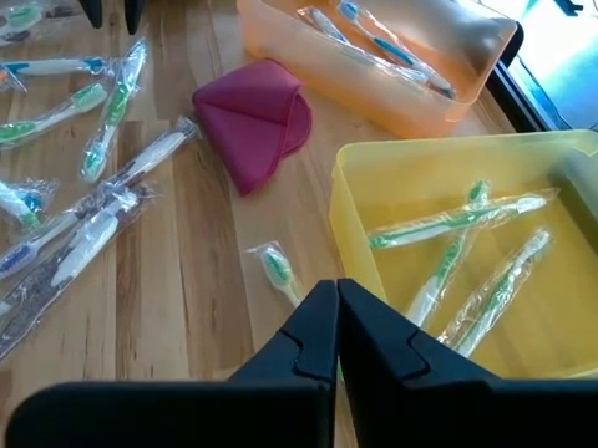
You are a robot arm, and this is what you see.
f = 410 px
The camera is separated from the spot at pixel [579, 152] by 358 millimeters.
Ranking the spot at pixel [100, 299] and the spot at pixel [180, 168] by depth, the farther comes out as the spot at pixel [180, 168].
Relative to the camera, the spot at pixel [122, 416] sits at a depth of 35 millimeters.
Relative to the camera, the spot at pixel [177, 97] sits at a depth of 385 millimeters.
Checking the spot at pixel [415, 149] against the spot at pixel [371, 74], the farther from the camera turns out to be the spot at pixel [371, 74].
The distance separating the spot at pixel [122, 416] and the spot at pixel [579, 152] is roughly 429 millimeters.
